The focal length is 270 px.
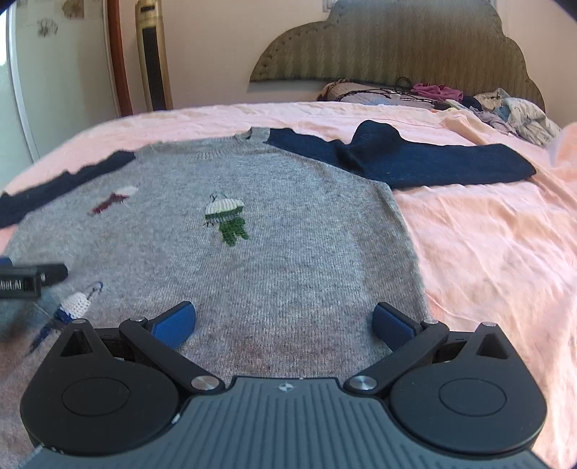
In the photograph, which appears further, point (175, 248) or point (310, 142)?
point (310, 142)

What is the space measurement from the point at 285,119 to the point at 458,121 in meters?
0.348

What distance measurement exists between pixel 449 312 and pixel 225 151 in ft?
0.980

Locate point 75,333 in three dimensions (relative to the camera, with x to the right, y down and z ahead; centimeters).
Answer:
(-7.1, 3.0, 6.5)

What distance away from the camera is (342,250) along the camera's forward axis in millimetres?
173

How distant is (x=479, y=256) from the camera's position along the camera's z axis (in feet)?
0.527

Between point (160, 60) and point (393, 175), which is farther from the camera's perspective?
point (160, 60)

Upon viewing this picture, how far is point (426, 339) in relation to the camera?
7.4cm

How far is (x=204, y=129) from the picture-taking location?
41.5cm

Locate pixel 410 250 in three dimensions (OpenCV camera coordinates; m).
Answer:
(0.080, 0.005, 0.161)

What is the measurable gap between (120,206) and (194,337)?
18.5 cm

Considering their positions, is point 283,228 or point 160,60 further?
point 160,60

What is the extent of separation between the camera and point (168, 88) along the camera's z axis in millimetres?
1057

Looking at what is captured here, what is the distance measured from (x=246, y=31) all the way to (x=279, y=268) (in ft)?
4.525

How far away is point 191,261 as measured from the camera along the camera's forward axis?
168mm

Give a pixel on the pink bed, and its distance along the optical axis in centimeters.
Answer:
(487, 253), 16.3 centimeters

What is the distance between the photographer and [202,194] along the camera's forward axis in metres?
0.240

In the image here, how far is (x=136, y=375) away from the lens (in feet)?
0.174
